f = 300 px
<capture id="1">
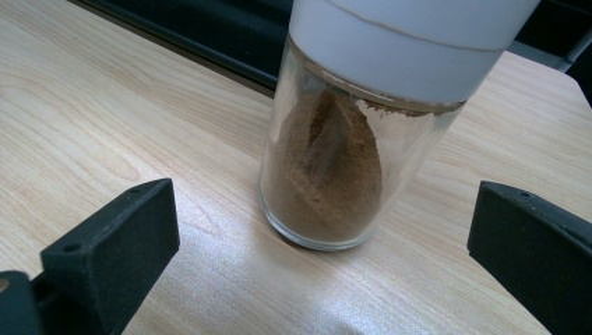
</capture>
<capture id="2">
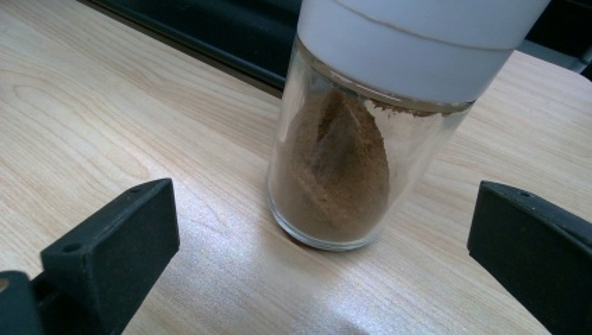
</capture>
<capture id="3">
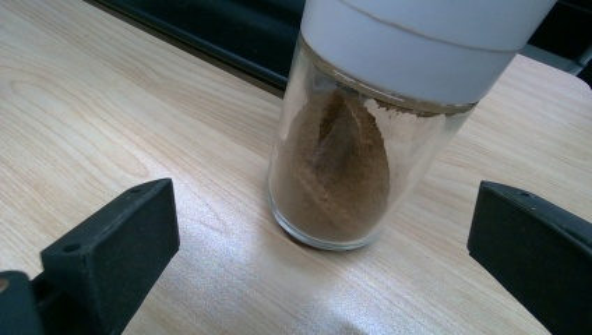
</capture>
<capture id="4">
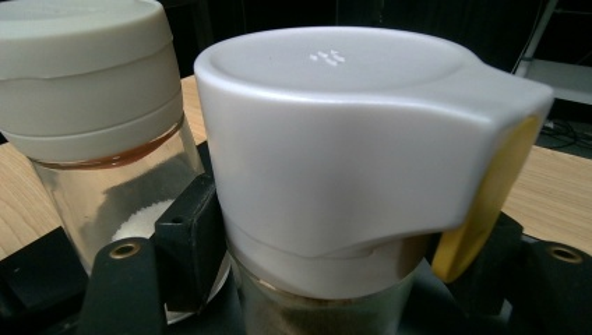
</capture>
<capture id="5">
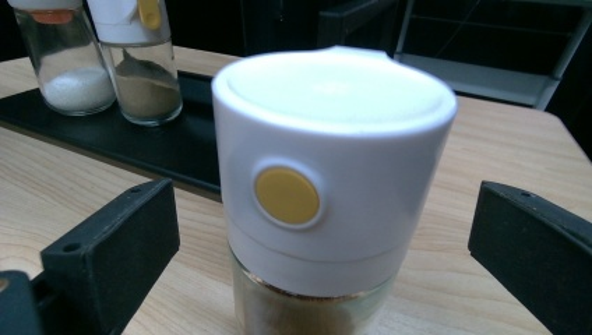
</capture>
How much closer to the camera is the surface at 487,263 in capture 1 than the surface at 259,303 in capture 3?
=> 3.1 centimetres
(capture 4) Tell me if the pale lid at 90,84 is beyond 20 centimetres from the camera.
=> nope
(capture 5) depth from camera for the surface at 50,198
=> approx. 22.6 centimetres
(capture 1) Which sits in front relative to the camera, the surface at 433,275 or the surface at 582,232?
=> the surface at 582,232
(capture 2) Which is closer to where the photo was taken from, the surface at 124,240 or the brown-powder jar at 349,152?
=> the surface at 124,240
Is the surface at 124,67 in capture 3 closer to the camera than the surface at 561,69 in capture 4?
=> yep
